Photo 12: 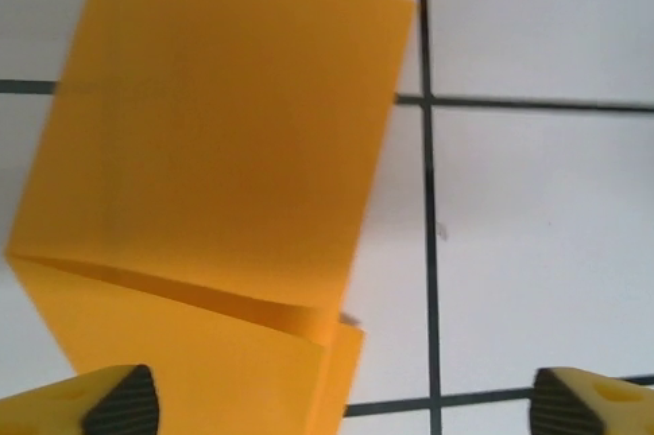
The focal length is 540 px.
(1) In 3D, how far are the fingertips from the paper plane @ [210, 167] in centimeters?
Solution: 9.0 centimetres
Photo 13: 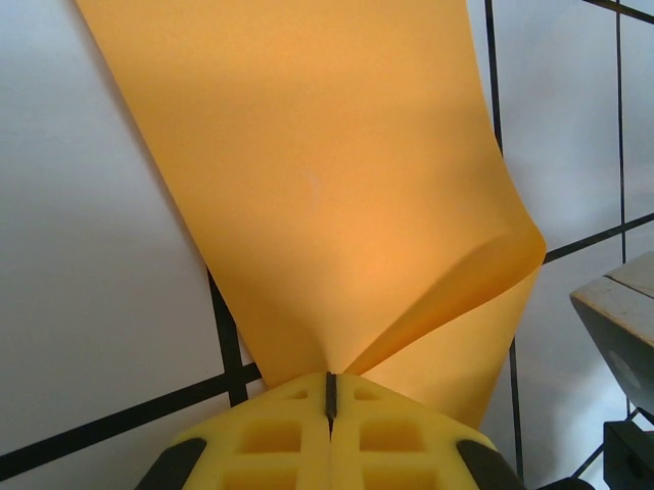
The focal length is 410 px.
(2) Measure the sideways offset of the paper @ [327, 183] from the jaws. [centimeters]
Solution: left 0.1 centimetres
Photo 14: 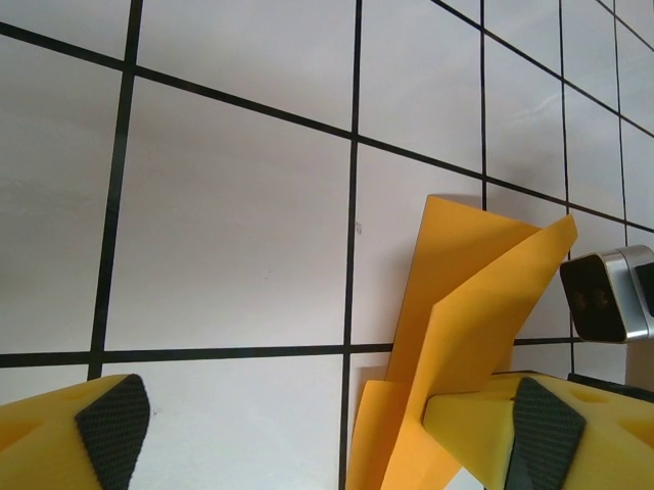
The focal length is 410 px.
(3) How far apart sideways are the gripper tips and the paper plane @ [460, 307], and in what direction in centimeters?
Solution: right 5.9 centimetres
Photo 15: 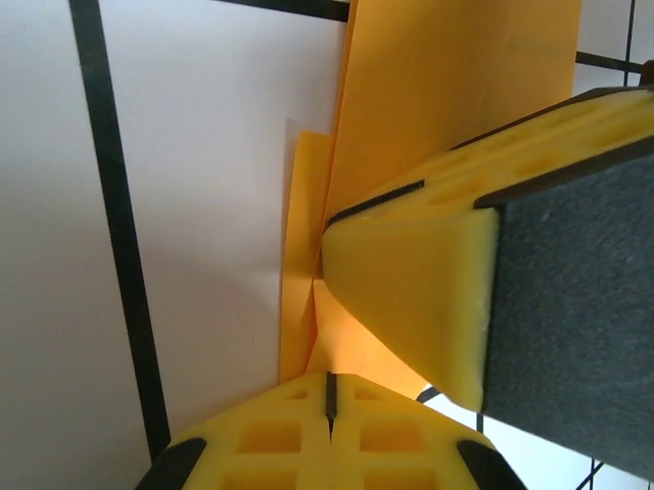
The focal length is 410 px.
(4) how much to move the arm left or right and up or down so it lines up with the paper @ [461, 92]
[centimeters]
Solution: right 3.5 centimetres, up 6.2 centimetres
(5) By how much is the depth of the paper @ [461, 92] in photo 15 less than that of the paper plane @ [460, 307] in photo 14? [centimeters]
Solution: 7.4 centimetres
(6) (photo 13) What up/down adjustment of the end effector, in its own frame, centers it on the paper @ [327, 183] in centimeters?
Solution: up 4.3 centimetres
